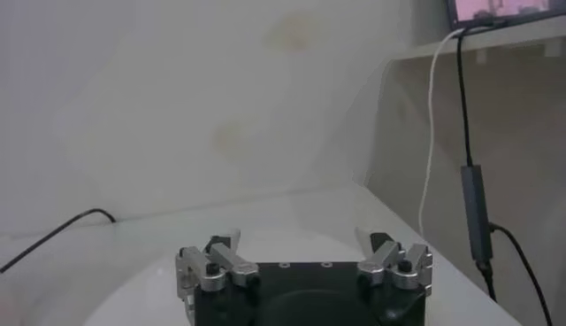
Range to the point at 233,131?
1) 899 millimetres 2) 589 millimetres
2)
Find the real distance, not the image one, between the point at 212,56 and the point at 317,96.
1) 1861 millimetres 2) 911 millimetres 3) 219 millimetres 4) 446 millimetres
3)
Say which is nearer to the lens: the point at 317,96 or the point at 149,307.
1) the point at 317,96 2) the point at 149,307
2)
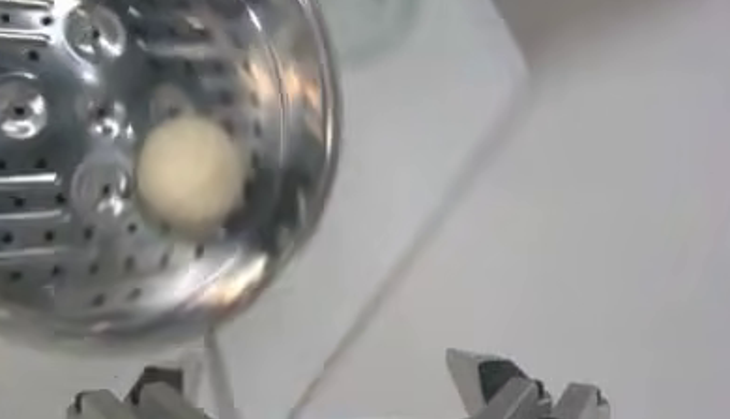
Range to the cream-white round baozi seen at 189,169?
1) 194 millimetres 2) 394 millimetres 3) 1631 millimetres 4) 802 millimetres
2)
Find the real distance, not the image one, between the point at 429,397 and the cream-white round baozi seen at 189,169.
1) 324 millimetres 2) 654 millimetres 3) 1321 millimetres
1)
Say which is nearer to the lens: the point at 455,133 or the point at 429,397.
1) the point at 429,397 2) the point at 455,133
1)
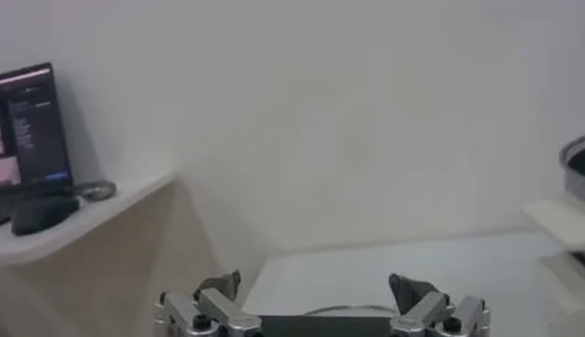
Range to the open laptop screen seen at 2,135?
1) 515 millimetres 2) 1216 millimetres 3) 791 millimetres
3)
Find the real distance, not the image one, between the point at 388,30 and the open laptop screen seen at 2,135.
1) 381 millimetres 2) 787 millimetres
2)
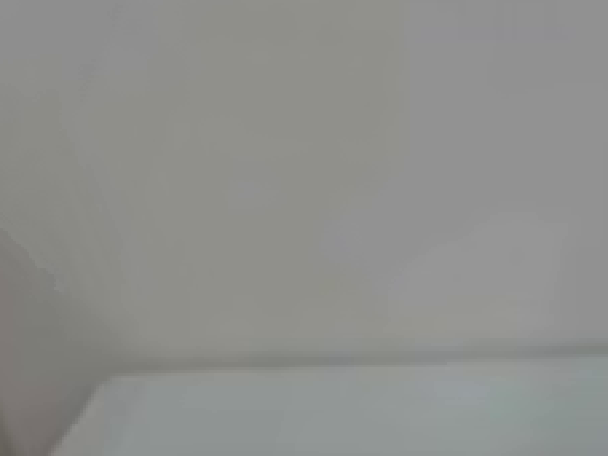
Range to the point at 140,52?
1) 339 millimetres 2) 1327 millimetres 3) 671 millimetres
3)
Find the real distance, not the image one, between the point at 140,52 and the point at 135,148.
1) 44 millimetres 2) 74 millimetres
2)
